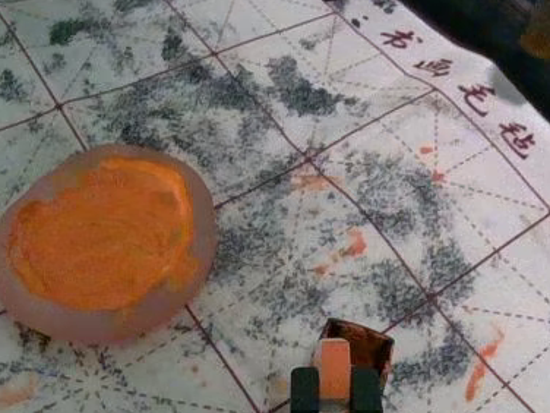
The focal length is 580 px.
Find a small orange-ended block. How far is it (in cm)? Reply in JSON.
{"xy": [334, 361], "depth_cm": 15.7}
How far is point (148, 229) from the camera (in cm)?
26.4
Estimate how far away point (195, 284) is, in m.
0.25
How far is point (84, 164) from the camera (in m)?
0.28
